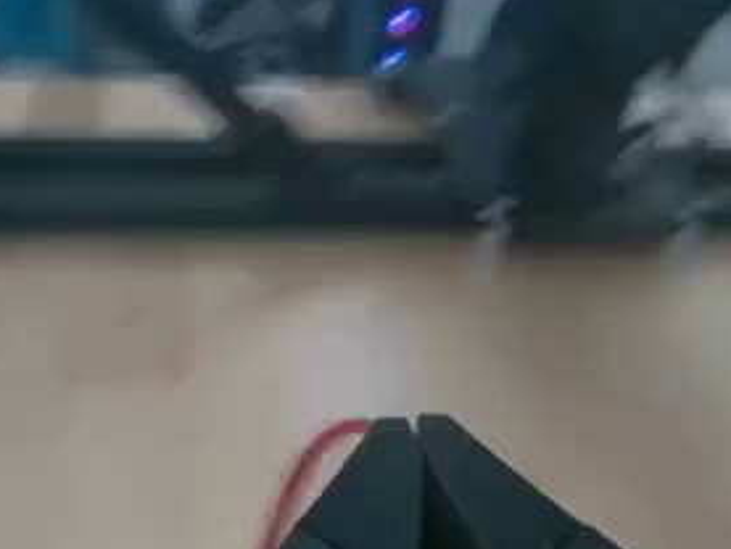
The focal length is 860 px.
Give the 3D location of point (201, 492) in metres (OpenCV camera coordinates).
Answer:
(-0.058, 0.078, 0.298)

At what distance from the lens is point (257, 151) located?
42.9cm

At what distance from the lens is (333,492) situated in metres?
0.084

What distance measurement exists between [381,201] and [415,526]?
1.246 feet

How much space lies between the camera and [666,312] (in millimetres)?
427

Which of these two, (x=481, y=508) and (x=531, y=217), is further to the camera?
(x=531, y=217)

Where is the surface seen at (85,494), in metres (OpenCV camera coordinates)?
(-0.098, 0.077, 0.290)

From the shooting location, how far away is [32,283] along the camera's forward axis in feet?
1.270

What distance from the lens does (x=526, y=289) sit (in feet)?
1.409

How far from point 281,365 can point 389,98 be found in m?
0.228

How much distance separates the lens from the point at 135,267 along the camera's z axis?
40.6cm

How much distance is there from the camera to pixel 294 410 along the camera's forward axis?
33.7cm

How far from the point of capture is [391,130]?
493 millimetres

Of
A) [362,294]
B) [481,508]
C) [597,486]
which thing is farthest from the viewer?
[362,294]

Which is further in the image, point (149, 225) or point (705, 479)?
point (149, 225)

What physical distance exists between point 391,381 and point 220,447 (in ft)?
0.266

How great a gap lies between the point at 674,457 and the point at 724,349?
0.087m

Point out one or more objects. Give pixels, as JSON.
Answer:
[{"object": "red rubber band", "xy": [315, 476]}]
